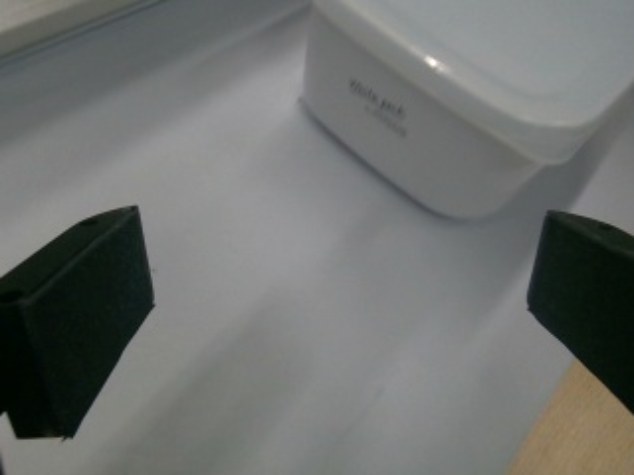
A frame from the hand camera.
[request] Could you estimate how much farther point [177, 232] is from the camera than point [171, 406] (centimetres)? Answer in a sentence.
[reply] From the camera, point [177, 232] is more distant than point [171, 406] by 2.9 centimeters.
[request] How far is it from point [488, 297] over to point [365, 297] (centimetres)? Answer in a sentence.
[reply] The 3D distance between point [488, 297] and point [365, 297] comes to 4.9 centimeters.
[request] Now find how far point [300, 373] is from point [177, 232]. Answer in centimetres. Answer in a sentence.
[reply] distance from point [177, 232] to point [300, 373] is roughly 6.8 centimeters
